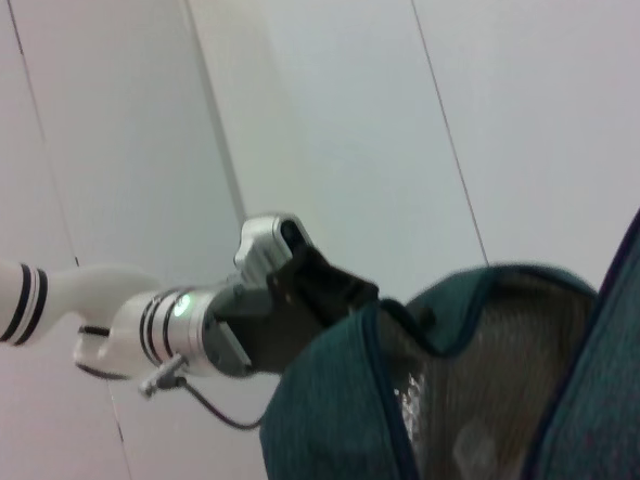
The real-world distance between point (100, 163) and point (549, 294) is approximately 120.9 centimetres.
Of point (100, 163) and point (549, 294), the one in front from the camera's view is point (549, 294).
Point (581, 165) appears at a camera distance of 57.4 centimetres.
